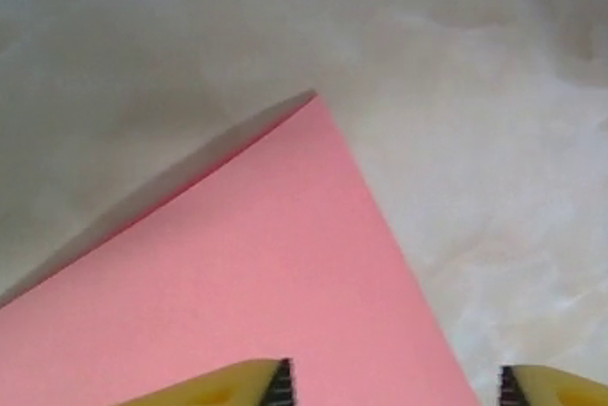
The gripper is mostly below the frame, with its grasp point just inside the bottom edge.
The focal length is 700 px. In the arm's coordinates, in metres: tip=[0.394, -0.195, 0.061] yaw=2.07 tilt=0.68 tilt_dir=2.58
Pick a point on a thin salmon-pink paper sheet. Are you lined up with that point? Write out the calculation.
Thin salmon-pink paper sheet: at (271, 260)
Going straight down, the gripper lands at: (255, 294)
Gap right in the picture ~ 0.003 m
Gap up in the picture ~ 0.006 m
Picture right, in the arm's axes = (cos(yaw), sin(yaw)) = (cos(2.07), sin(2.07)) = (-0.479, 0.878)
Picture up, in the arm's axes = (-sin(yaw), cos(yaw)) = (-0.878, -0.479)
Move = gap right * picture right + gap up * picture up = 0.003 * (-0.479, 0.878) + 0.006 * (-0.878, -0.479) = (-0.007, 0.000) m
Goal = tip + move = (0.394, -0.195) + (-0.007, 0.000) = (0.387, -0.195) m
Length of the move = sqrt((-0.007)**2 + 0.000**2) = 0.007 m
Lined up (within 0.02 m)? 0.007 < 0.02, so yes
